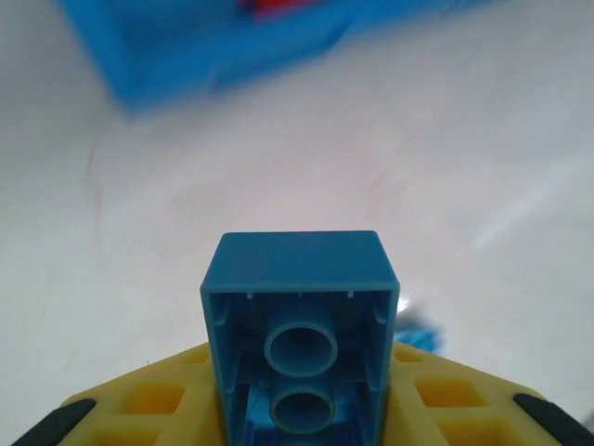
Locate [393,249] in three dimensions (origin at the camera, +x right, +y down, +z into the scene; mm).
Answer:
(64, 18, 244)

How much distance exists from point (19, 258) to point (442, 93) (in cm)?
27.2

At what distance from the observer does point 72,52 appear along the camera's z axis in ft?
0.62

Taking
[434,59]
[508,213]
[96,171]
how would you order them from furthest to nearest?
[508,213], [434,59], [96,171]

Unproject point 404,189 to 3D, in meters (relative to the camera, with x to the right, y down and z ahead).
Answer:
(0.071, -0.022, 0.243)

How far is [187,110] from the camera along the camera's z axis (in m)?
0.20

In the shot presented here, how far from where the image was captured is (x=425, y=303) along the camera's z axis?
252mm

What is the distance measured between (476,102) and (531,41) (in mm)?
67

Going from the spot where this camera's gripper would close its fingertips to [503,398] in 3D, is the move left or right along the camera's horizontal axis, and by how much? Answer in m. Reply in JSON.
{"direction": "right", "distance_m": 0.034}

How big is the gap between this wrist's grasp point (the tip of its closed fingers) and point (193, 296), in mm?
134

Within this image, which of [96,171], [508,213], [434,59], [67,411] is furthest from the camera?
[508,213]

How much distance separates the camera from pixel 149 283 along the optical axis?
20.5 centimetres

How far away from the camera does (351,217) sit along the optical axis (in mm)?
235

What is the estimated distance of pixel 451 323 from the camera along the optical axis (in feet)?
0.85

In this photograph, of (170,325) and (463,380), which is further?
(170,325)

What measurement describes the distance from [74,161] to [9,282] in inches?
2.78

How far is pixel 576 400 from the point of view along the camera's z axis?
0.970 ft

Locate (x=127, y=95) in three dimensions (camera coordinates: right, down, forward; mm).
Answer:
(-68, -51, 146)

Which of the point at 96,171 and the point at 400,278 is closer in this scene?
the point at 96,171

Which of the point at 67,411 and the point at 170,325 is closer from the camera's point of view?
the point at 67,411

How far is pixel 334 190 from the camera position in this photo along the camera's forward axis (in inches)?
9.08

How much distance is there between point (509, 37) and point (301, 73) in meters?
0.16

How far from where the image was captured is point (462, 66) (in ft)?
0.82

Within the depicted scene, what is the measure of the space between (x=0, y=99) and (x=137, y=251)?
0.330 ft

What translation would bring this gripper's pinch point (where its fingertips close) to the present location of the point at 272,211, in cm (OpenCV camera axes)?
(-1.7, -4.2, 12.7)

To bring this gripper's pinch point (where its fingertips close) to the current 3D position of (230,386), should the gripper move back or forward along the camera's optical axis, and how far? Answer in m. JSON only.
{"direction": "back", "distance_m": 0.024}

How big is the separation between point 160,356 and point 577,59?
0.36m
